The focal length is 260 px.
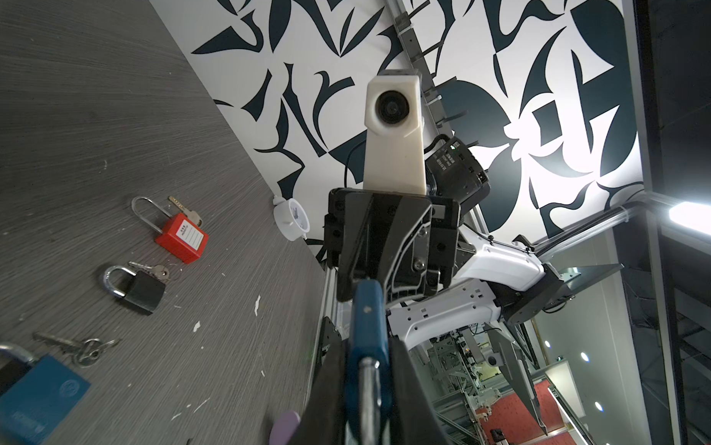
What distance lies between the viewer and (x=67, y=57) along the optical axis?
0.293 meters

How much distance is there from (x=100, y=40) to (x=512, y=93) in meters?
0.787

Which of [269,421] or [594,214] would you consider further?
[594,214]

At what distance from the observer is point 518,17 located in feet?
1.834

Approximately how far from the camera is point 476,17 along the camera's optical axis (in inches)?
21.98

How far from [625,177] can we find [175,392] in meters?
1.071

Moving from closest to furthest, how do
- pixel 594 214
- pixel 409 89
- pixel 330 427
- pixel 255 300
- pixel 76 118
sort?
pixel 330 427
pixel 409 89
pixel 76 118
pixel 255 300
pixel 594 214

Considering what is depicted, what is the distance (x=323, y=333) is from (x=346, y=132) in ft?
1.460

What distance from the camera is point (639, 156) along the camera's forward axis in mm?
675

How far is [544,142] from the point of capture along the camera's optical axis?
66.1cm

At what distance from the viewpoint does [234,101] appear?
62.2cm

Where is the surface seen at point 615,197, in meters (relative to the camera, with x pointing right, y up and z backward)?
(0.758, 0.068, -0.718)

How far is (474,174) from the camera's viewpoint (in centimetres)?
23.8

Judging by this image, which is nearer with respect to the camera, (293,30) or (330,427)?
(330,427)

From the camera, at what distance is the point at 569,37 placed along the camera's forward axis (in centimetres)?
57.3

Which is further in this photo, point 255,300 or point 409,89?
point 255,300

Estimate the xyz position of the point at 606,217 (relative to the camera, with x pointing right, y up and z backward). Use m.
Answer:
(0.728, 0.013, -0.718)

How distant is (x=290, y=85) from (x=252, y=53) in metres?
0.101

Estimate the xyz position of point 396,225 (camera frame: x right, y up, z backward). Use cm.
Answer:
(2.4, -0.1, -15.0)

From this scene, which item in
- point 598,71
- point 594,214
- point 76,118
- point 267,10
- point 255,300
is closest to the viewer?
point 76,118

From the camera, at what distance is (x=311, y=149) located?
66.5 centimetres

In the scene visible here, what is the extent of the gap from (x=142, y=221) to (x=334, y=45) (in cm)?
51.3

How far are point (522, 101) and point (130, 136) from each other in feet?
2.579
